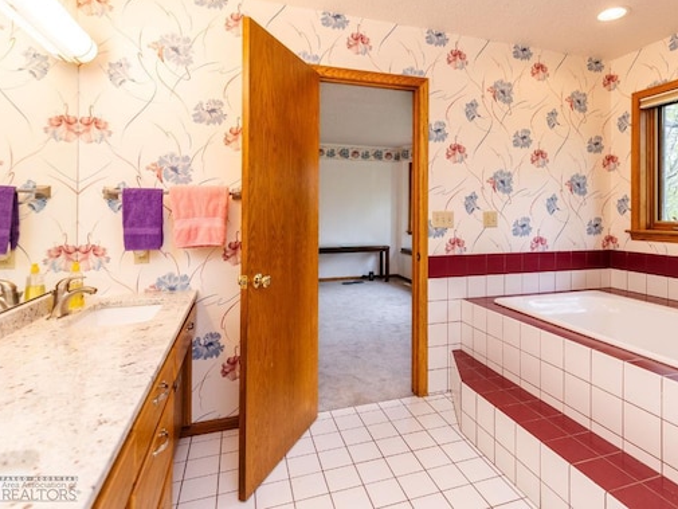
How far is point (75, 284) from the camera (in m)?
1.553
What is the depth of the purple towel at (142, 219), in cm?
174.6
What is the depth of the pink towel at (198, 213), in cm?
180.2
